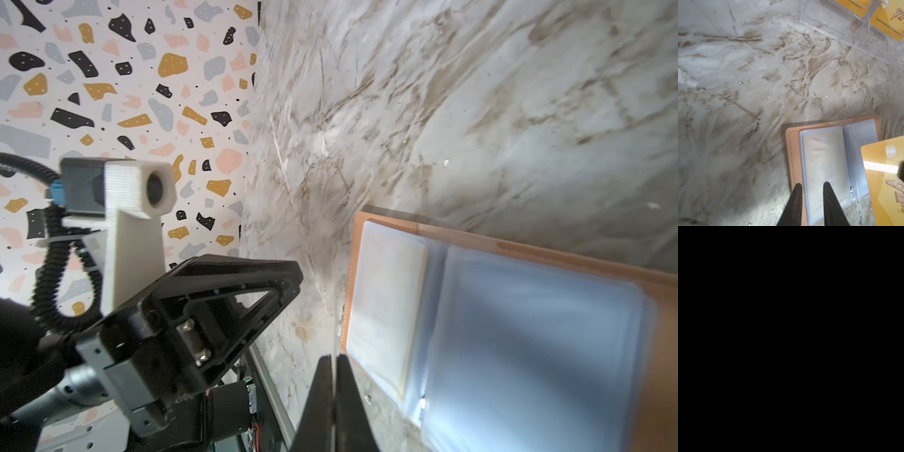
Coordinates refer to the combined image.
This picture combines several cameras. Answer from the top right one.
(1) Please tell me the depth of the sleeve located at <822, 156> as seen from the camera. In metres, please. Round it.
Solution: 0.14 m
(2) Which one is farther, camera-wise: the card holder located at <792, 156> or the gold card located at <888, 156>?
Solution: the card holder
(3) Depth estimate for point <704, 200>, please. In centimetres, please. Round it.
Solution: 12 cm
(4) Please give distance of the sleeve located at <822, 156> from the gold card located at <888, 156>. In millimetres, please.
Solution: 67 mm
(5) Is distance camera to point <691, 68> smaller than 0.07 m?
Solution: no
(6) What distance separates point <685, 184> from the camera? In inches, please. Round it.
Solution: 4 in
